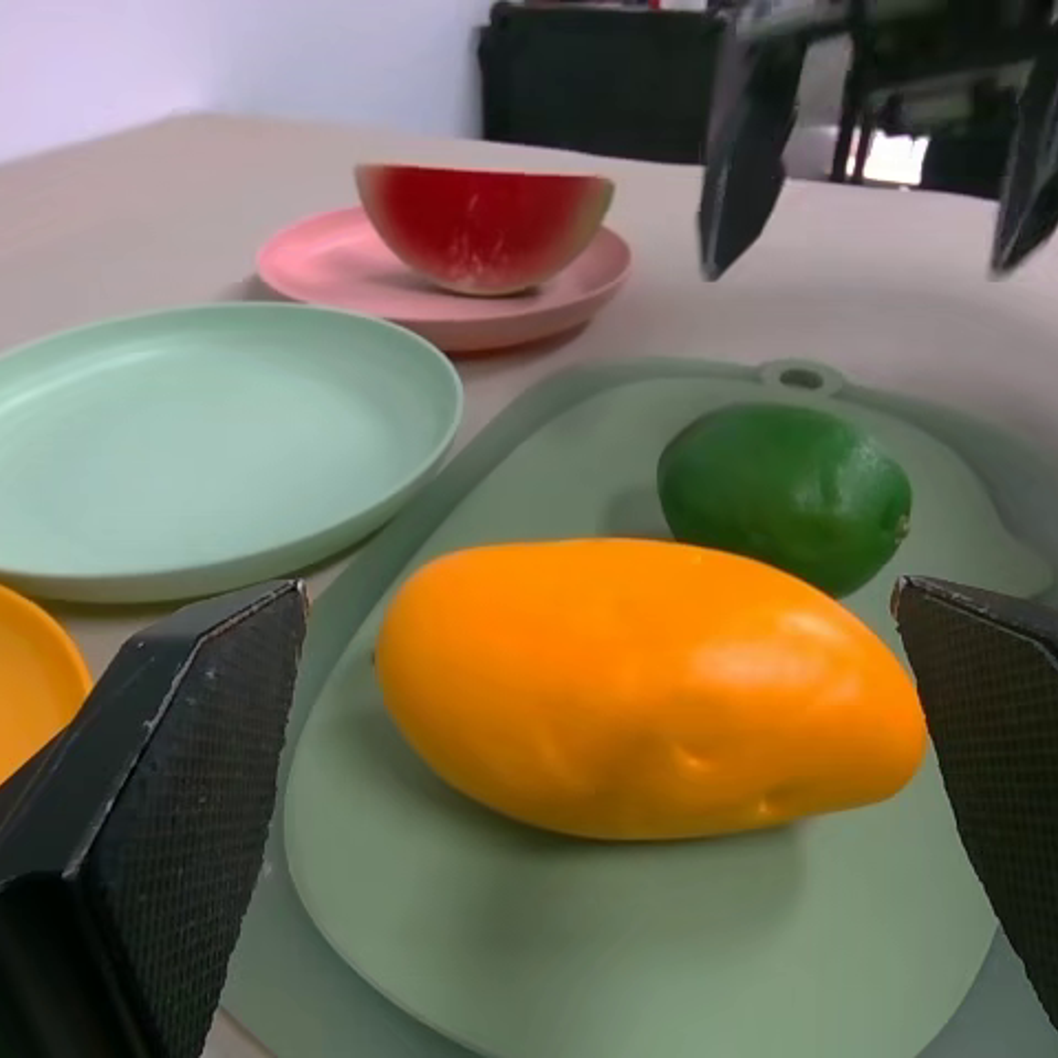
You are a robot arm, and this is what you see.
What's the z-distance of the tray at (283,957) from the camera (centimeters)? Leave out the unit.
16.1
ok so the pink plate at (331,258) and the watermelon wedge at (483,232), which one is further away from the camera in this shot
pink plate
